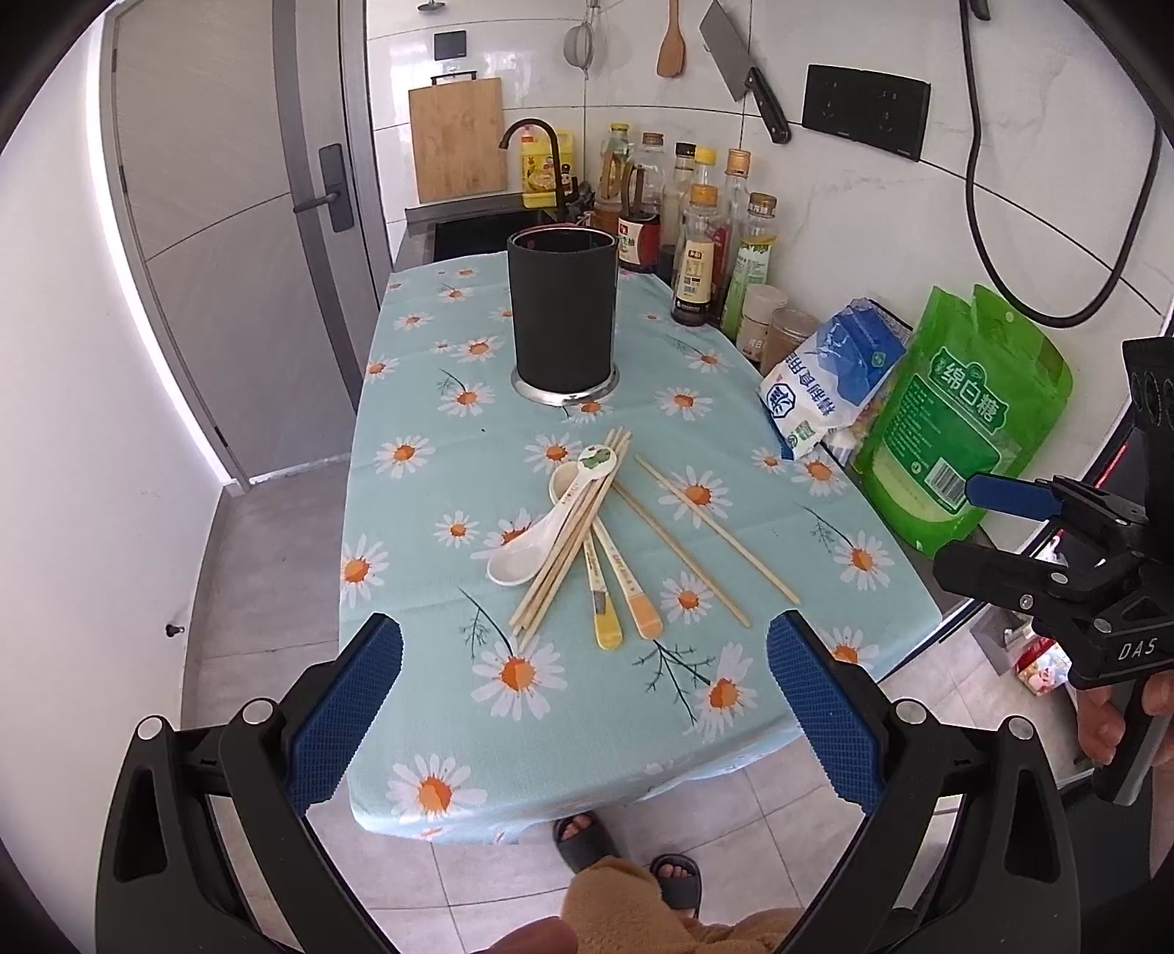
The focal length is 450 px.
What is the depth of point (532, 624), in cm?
29.6
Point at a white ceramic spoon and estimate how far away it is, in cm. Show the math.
Pixel: (515, 564)
Opposite edges: (497, 583), (613, 451)
Size in pixels = √((613 - 497)² + (583 - 451)²) = 176 px
True size ≈ 13.8 cm
Distance = focal length · true size / size in pixels = 450 · 13.8 / 176 = 35.3 cm
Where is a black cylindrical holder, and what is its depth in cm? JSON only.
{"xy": [564, 269], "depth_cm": 36.3}
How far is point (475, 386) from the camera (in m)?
0.489
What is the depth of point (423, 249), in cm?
86.8
